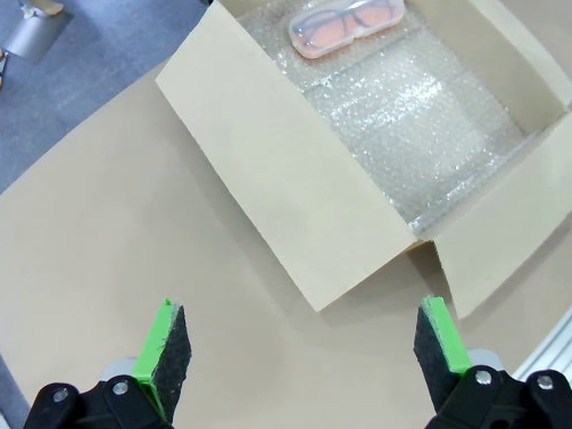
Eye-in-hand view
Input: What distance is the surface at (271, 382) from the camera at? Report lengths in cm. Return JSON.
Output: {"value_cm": 42.5}
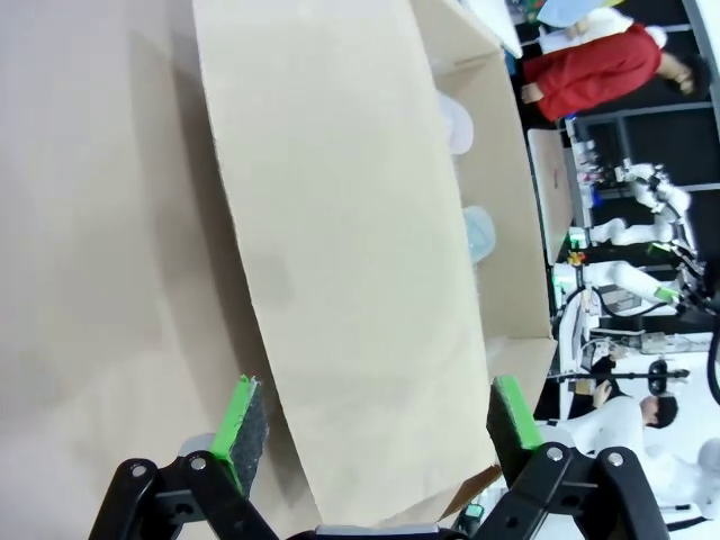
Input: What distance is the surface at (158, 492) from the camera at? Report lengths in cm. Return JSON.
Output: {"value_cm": 8.5}
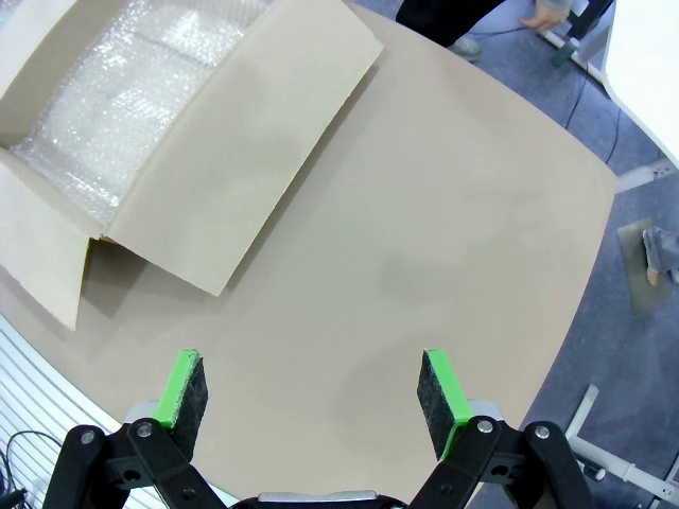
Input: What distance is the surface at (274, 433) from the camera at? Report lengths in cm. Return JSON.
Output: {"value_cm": 38.0}
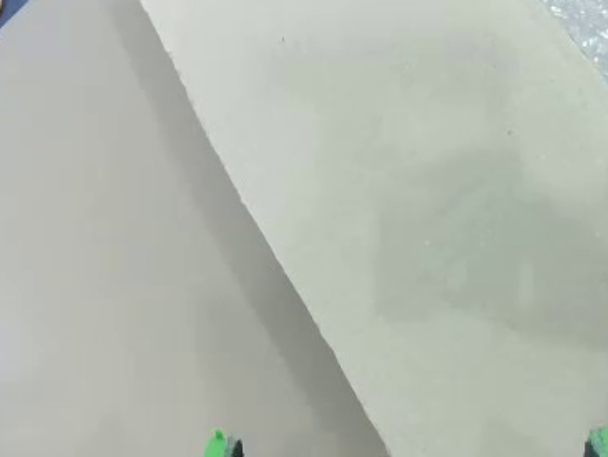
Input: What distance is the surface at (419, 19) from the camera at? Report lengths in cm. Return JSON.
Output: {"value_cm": 16.8}
